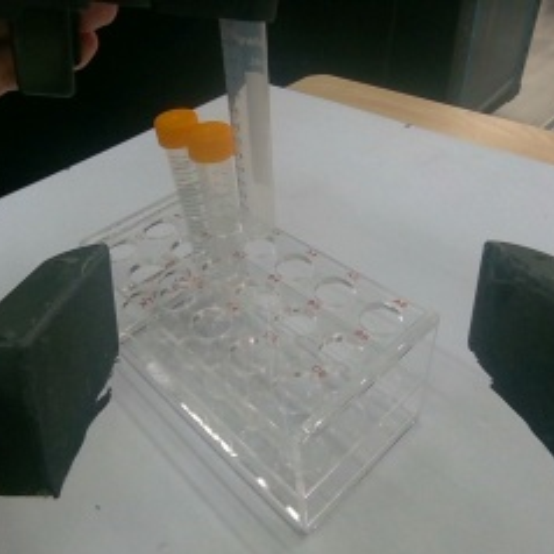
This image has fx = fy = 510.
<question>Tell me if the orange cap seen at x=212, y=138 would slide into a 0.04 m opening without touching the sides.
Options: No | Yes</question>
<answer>Yes</answer>
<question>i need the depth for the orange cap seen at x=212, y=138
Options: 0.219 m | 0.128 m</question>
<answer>0.219 m</answer>
